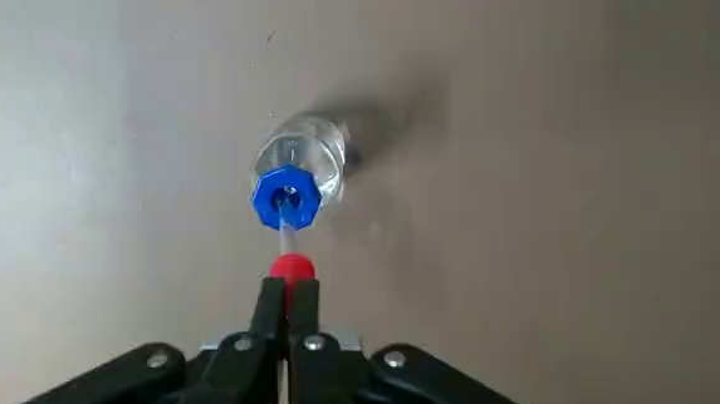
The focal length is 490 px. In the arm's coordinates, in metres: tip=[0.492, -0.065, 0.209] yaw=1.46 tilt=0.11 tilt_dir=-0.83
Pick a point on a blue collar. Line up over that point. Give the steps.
Blue collar: at (284, 196)
Where the gripper would land: (317, 198)
Gap right in the picture ~ -0.018 m
Gap up in the picture ~ 0.000 m
Picture right, in the arm's axes = (cos(yaw), sin(yaw)) = (cos(1.46), sin(1.46)) = (0.111, 0.994)
Picture up, in the arm's axes = (-sin(yaw), cos(yaw)) = (-0.994, 0.111)
Move = gap right * picture right + gap up * picture up = -0.018 * (0.111, 0.994) + 0.000 * (-0.994, 0.111) = (-0.002, -0.018) m
Goal = tip + move = (0.492, -0.065) + (-0.002, -0.018) = (0.490, -0.083) m
Distance to move = sqrt((-0.002)**2 + (-0.018)**2) = 0.018 m
Lined up already (within 0.02 m)? 0.018 < 0.02, so yes
